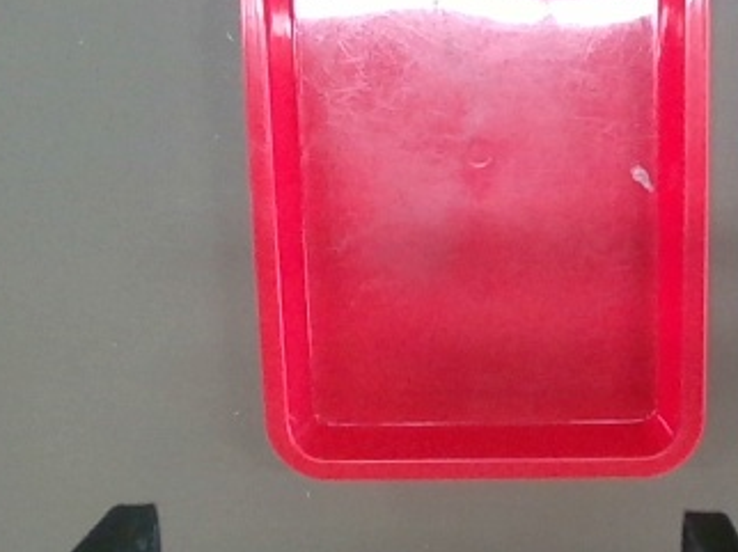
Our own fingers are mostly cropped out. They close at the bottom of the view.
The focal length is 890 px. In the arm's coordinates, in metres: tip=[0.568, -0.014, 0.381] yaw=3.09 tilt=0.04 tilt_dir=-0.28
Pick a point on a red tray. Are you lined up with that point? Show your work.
Red tray: at (484, 207)
Spot straight below the gripper: (492, 240)
Error right in the picture ≈ -0.004 m
Error up in the picture ≈ 0.020 m
Picture right, in the arm's axes = (cos(yaw), sin(yaw)) = (cos(3.09), sin(3.09)) = (-0.999, 0.052)
Picture up, in the arm's axes = (-sin(yaw), cos(yaw)) = (-0.052, -0.999)
Move = error right * picture right + error up * picture up = -0.004 * (-0.999, 0.052) + 0.020 * (-0.052, -0.999) = (0.003, -0.020) m
Goal = tip + move = (0.568, -0.014) + (0.003, -0.020) = (0.571, -0.034) m
Length of the move = sqrt(0.003^2 + (-0.020)^2) = 0.02022 m
Lined up (within 0.02 m)? 0.02022 >= 0.02, so no
